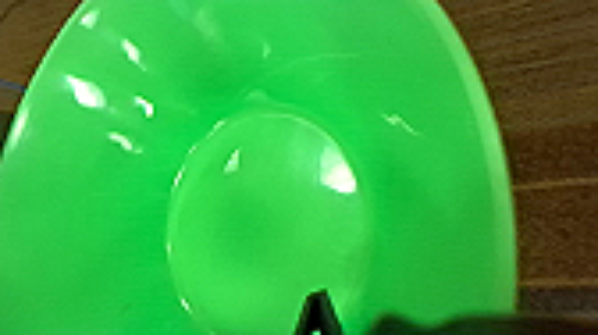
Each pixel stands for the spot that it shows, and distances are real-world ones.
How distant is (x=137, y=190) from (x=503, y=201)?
191 mm

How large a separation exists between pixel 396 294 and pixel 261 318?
9.6 centimetres

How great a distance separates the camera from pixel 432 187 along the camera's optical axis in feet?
0.306

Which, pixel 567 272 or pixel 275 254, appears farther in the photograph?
pixel 275 254

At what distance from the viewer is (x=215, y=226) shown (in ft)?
0.638

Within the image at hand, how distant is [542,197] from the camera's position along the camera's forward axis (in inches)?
4.26

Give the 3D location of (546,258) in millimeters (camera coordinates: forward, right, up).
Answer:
(106, 82, -30)

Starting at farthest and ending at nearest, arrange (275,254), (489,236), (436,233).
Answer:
(275,254), (436,233), (489,236)

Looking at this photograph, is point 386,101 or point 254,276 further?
point 254,276

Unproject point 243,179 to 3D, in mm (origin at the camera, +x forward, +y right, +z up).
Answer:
(188, -32, -7)

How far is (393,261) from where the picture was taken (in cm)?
11.5

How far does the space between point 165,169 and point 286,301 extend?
10.7 centimetres

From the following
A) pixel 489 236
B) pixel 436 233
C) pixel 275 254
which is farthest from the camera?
pixel 275 254

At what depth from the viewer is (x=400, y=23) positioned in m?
0.084

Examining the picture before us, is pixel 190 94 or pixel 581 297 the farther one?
pixel 190 94

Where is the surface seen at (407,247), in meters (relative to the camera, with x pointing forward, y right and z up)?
(0.107, 0.036, -0.027)

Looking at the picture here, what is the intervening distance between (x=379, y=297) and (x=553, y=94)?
0.095m

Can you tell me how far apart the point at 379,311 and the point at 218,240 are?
0.109m

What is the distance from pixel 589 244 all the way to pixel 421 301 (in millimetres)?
61

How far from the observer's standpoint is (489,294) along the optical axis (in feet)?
0.217

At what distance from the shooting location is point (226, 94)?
0.603 feet

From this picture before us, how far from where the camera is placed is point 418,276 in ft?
0.324

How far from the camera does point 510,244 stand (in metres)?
0.065
